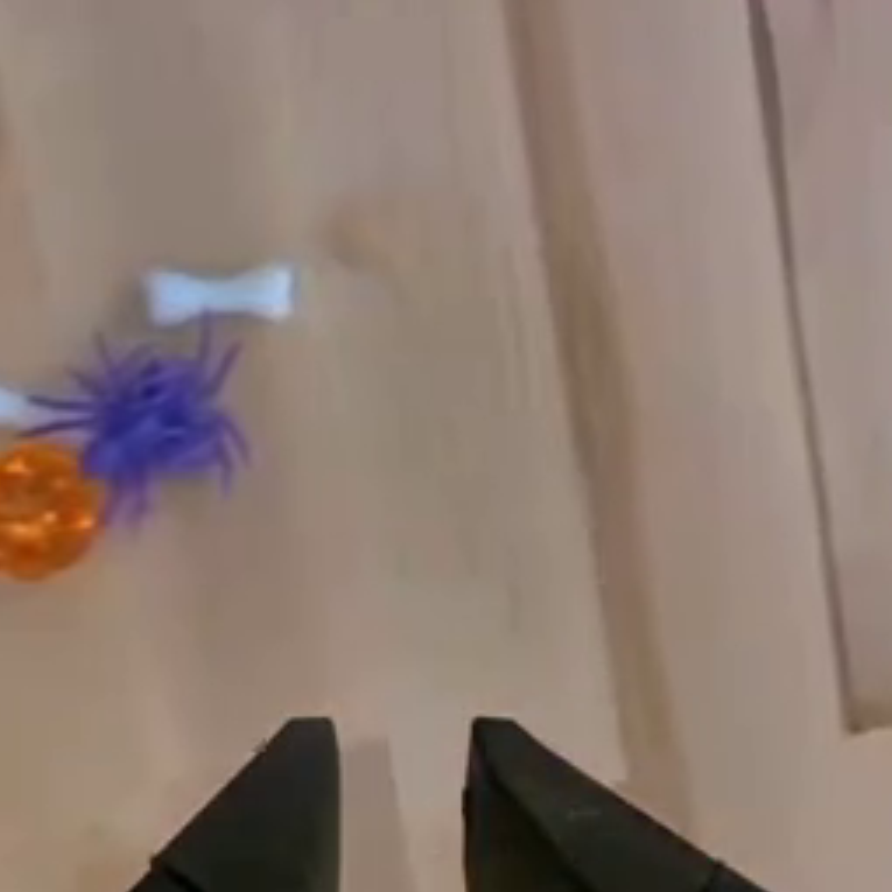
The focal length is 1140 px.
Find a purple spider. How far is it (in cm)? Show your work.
Position in the image: (148, 418)
Edge pixels: (127, 351), (148, 507)
Apparent size = √((148 − 127)² + (507 − 351)²) = 157 px
Real size ≈ 2.7 cm
Distance = focal length × real size ÷ apparent size = 1140 × 2.7 ÷ 157 = 19.6 cm
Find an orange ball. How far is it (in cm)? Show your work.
Position in the image: (29, 498)
Edge pixels: (29, 442), (29, 578)
Apparent size = 578 − 442 = 136 px
Real size ≈ 2.3 cm
Distance = focal length × real size ÷ apparent size = 1140 × 2.3 ÷ 136 = 19.3 cm
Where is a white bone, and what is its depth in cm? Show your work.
Position in the image: (257, 295)
Edge pixels: (149, 299), (296, 291)
Apparent size = √((296 − 149)² + (299 − 291)²) = 147 px
Real size ≈ 2.5 cm
Distance = focal length × real size ÷ apparent size = 1140 × 2.5 ÷ 147 = 19.4 cm
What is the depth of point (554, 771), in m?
0.094
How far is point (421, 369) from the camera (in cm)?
20.2
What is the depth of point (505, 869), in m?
0.090
